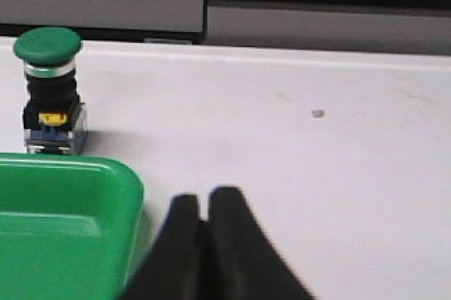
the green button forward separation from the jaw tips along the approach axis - 26.6 cm
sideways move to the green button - Left 8.9 cm
